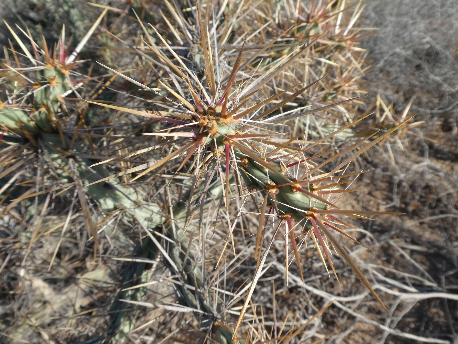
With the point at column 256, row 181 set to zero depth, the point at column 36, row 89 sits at sixty millimetres.
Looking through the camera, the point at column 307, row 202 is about one hundred fifty-eight millimetres away.
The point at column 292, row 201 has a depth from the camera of one hundred fifty-eight millimetres.
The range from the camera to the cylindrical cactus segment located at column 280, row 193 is one hundred sixty-four millimetres.
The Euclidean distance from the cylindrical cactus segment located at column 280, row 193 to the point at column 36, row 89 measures one hundred ninety millimetres.
